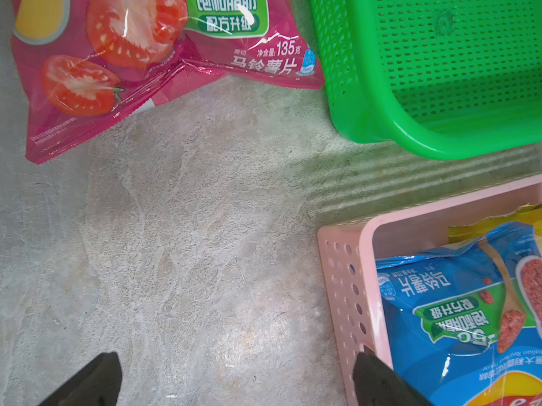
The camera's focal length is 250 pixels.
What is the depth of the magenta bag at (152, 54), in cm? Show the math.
True size ~ 16.3 cm
Edge pixels: (19, 72), (299, 35)
Apparent size = sqrt((299 - 19)**2 + (72 - 35)**2) = 282 px
Depth = focal length * true size / apparent size = 250 * 16.3 / 282 = 14.5 cm
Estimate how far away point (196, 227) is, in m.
0.22
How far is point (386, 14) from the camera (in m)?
0.26
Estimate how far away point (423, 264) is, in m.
0.21
